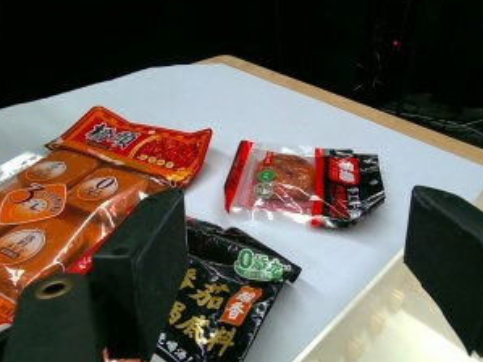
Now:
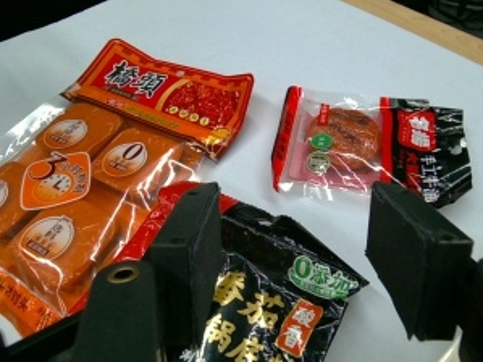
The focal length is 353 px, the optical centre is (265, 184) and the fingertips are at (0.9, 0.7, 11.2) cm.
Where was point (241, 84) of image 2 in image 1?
[202, 137]
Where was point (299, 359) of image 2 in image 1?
[240, 327]
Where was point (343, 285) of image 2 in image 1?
[278, 269]
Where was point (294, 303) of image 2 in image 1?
[238, 288]
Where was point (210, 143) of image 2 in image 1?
[173, 179]
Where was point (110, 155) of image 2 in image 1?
[85, 186]
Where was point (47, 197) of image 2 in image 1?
[23, 215]
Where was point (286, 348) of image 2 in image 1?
[229, 320]
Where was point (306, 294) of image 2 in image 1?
[248, 280]
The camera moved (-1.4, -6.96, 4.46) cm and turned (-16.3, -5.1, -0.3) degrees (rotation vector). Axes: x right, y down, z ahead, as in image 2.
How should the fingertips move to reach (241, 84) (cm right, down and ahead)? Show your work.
Same point in image 1: (202, 137)
Lens distortion: small
With the camera's turn undone = (202, 137) rotated by (16.3, 5.1, 0.3) degrees = (231, 29)
Parallax in y = 29 - 84 = -55 px
Pixels from centre = 29 - 184 = -155 px
Depth = (focal length * move down - pixels from centre * move ahead) / parallax = (353 * (-6.96) - (-155) * 4.46) / (-55) = (-2456.88 - (-691.3)) / (-55) = -1765.58 / (-55) = 32.1 cm
Right of the camera = (x - centre x) * depth / focal length = (241 - 265) * 32.1 / 353 = -2.2 cm
Down from the camera = (y - centre y) * depth / focal length = (84 - 184) * 32.1 / 353 = -9.1 cm
From the fingertips = (right, down, depth) - fingertips = (-2.2, -9.1, 32.1) - (0.9, 0.7, 11.2) = (-3.1, -9.8, 20.9) cm
Would the fingertips close on that exact spot? no
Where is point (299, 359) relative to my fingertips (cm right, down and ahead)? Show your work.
Same point in image 1: (240, 327)
Lens distortion: small
With the camera's turn undone = (240, 327) rotated by (16.3, 5.1, 0.3) degrees = (272, 219)
Parallax in y = 219 - 359 = -140 px
Pixels from centre = 219 - 184 = 35 px
Depth = (focal length * move down - pixels from centre * move ahead) / parallax = (353 * (-6.96) - 35 * 4.46) / (-140) = (-2456.88 - 156.1) / (-140) = -2612.98 / (-140) = 18.7 cm
Right of the camera = (x - centre x) * depth / focal length = (299 - 265) * 18.7 / 353 = 1.8 cm
Down from the camera = (y - centre y) * depth / focal length = (359 - 184) * 18.7 / 353 = 9.3 cm
From the fingertips = (right, down, depth) - fingertips = (1.8, 9.3, 18.7) - (0.9, 0.7, 11.2) = (0.9, 8.6, 7.5) cm
Would the fingertips close on that exact spot? no
